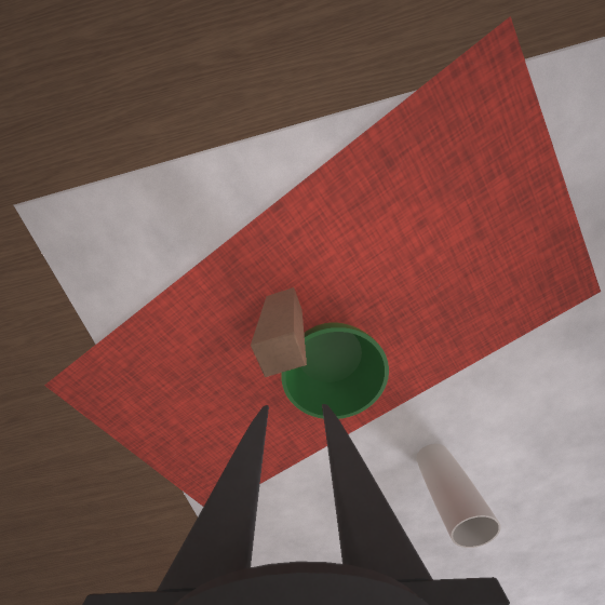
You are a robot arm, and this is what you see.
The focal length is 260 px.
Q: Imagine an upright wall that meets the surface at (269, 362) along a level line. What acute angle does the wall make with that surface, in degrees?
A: 90
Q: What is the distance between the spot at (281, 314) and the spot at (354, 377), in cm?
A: 11.7
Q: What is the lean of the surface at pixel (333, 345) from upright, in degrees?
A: 90
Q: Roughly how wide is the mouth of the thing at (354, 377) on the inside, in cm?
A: 8.1
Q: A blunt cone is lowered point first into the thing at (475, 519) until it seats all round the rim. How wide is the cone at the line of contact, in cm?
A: 4.0
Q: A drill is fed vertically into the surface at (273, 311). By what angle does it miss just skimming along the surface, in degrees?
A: 0
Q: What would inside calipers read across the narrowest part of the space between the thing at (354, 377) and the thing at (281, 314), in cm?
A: 0.8
